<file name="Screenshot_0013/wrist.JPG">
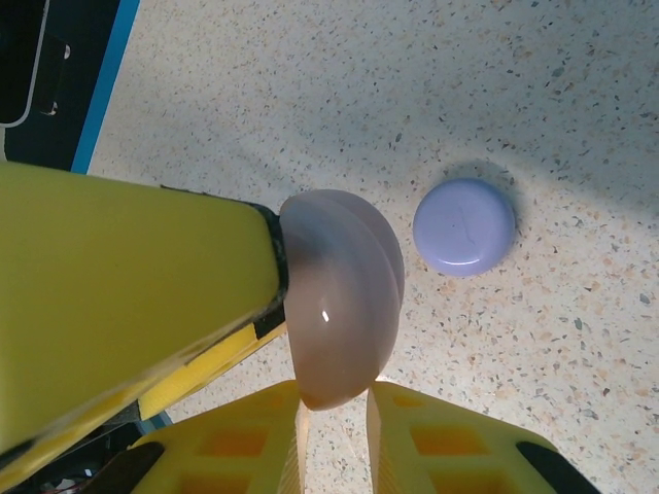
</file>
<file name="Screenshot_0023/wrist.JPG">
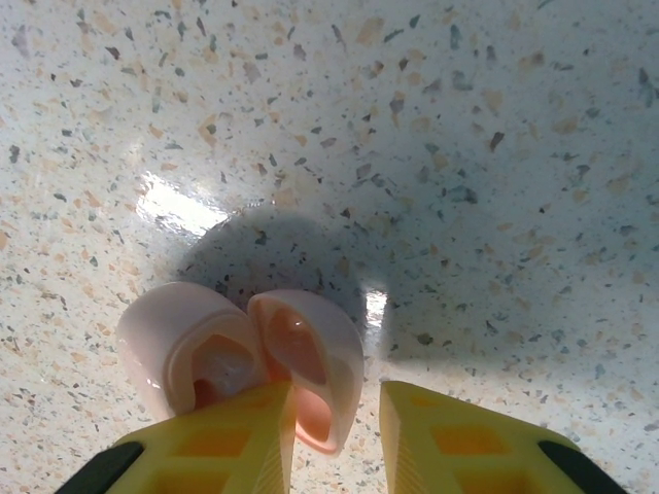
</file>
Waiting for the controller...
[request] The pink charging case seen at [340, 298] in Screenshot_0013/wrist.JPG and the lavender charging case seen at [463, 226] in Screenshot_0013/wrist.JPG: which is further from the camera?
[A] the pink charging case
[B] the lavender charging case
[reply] B
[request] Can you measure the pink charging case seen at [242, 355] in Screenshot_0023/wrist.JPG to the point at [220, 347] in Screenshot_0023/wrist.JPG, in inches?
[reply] 0.2 in
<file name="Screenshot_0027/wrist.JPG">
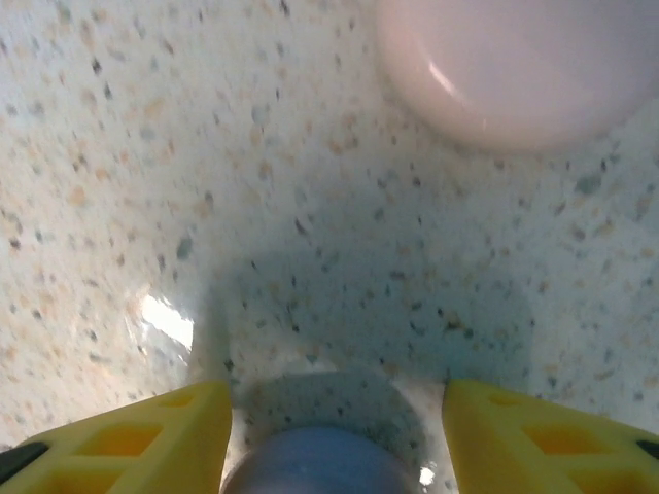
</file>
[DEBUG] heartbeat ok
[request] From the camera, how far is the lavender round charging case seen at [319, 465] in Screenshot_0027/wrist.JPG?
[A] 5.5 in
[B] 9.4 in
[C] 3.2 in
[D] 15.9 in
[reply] C
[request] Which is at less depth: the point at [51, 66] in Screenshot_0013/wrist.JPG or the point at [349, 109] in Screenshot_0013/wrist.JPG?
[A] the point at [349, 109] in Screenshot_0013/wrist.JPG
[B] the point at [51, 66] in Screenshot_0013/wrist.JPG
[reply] B
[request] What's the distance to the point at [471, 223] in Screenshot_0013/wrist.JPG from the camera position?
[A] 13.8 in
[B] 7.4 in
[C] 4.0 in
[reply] B
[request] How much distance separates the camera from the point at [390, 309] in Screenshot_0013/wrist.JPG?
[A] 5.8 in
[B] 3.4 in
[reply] B
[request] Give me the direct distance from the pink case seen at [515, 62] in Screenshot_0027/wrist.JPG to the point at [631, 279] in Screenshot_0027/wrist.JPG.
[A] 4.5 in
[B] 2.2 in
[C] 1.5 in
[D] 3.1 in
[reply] B
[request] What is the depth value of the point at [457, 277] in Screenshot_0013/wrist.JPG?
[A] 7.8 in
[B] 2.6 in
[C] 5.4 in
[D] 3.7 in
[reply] A
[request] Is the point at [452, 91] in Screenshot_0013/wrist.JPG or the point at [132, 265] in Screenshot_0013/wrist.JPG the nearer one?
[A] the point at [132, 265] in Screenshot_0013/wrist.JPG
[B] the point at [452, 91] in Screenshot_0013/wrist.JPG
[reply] A
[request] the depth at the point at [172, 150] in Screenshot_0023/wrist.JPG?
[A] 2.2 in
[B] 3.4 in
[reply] B
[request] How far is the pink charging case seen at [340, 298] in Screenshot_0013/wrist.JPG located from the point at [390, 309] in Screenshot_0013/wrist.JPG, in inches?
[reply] 0.6 in
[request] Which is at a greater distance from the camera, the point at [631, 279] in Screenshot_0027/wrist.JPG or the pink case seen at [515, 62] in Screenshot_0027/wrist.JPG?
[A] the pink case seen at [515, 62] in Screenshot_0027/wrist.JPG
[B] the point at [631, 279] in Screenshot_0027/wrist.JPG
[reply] B
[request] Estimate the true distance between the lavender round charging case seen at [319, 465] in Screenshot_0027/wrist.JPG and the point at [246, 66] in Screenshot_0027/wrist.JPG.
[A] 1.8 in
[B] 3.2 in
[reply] B
